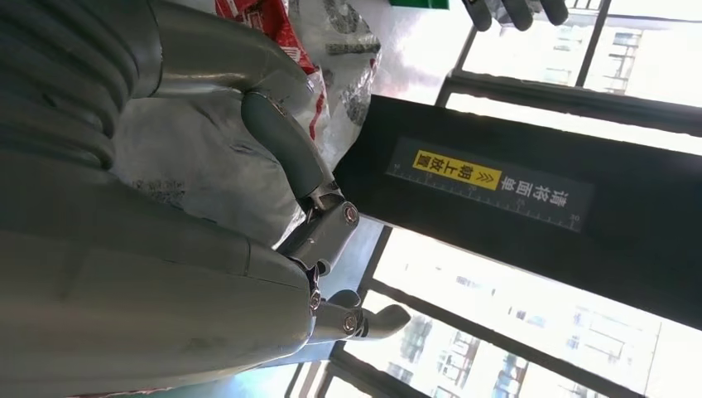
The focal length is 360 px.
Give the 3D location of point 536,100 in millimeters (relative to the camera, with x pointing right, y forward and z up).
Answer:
(867, 1654, 477)

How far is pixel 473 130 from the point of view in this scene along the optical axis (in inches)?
14.04

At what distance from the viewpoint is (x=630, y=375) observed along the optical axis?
1.594 m

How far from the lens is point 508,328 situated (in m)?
1.893

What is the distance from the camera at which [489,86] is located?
1.768m

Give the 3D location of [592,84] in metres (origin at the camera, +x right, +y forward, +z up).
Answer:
(1.242, 1.810, 0.609)

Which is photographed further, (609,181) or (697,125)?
(697,125)

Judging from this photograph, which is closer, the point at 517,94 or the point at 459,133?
the point at 459,133

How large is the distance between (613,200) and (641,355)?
1.845 metres

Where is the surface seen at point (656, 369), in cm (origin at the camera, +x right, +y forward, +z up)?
(135.2, 156.1, -73.8)

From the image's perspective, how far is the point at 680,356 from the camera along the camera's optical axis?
5.040 feet

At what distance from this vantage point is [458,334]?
198.9 cm

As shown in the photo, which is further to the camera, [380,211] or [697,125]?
[697,125]

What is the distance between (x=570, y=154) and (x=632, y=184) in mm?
51

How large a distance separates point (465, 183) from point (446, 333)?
1.889 meters

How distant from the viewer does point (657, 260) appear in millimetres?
272

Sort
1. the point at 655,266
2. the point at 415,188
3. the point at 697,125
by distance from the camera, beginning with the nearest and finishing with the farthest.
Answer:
the point at 655,266
the point at 415,188
the point at 697,125

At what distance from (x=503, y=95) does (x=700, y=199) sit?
1.633m

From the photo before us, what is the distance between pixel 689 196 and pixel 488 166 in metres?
0.150

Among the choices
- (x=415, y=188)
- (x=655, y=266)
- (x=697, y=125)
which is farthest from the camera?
(x=697, y=125)

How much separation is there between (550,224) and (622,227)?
52 mm

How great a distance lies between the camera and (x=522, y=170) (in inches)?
12.94

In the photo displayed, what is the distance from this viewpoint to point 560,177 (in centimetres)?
31.4
